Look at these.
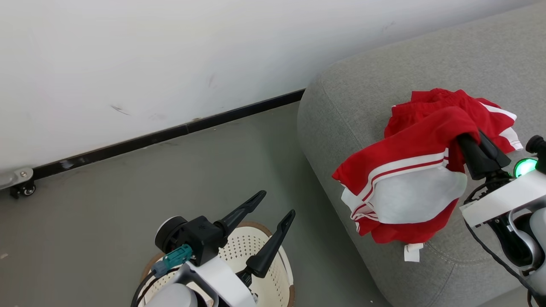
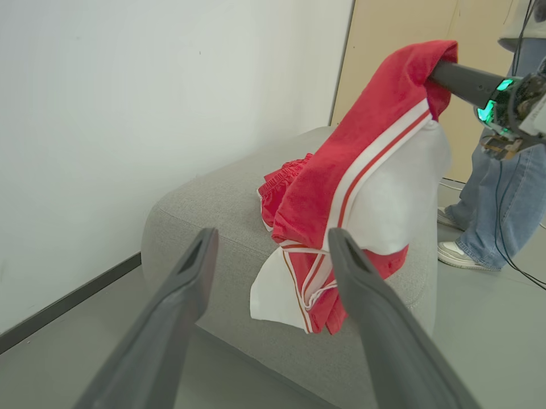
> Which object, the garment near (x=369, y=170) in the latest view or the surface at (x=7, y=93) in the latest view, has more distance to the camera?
The surface at (x=7, y=93) in the latest view, by depth.
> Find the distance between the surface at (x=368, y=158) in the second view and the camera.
About 0.218 m from the camera.
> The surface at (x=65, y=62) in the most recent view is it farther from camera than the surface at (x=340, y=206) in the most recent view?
yes
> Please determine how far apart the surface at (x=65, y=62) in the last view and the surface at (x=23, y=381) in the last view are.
Estimated: 0.666 m.
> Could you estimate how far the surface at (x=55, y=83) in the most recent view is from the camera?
Roughly 0.549 m.
